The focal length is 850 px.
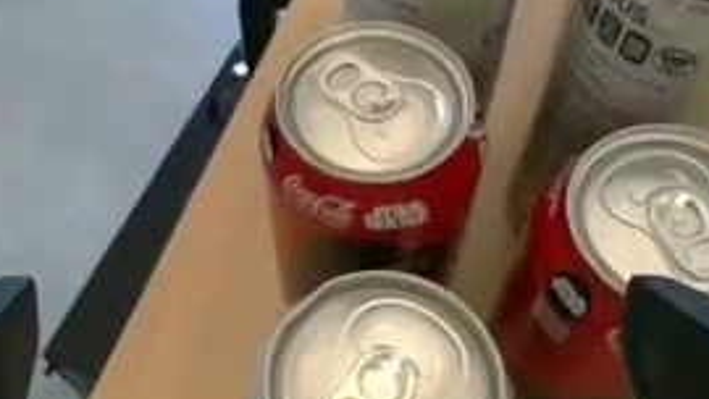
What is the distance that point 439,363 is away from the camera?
7.77 inches

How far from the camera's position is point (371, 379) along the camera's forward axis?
194 mm

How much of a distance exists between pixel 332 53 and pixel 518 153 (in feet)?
0.48

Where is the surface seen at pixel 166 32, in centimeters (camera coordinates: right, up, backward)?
(-35.8, 31.7, -157.5)

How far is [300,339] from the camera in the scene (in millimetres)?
199

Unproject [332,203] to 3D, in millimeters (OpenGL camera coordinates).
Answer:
(-7, -1, -227)

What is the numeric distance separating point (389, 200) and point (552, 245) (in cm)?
4.2

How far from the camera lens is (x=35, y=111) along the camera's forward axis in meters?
1.48

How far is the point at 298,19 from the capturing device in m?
0.40

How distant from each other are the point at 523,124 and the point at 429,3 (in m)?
0.14

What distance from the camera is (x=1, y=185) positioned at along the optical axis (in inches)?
55.27

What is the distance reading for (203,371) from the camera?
12.56 inches

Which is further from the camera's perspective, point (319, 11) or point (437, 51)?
point (319, 11)

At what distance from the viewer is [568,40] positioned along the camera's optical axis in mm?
257

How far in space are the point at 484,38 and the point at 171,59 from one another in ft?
4.43

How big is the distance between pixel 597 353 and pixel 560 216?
0.04m

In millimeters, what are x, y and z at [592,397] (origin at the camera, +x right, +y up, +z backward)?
(63, -54, -243)

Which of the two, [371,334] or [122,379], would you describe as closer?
[371,334]

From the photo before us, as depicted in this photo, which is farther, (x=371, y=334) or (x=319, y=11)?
(x=319, y=11)

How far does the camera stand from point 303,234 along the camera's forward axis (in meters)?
0.24

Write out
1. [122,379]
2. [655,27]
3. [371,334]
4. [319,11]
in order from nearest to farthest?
[371,334] < [655,27] < [122,379] < [319,11]

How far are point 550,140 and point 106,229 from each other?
1.18 m

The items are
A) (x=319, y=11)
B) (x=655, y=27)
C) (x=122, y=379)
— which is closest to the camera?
(x=655, y=27)
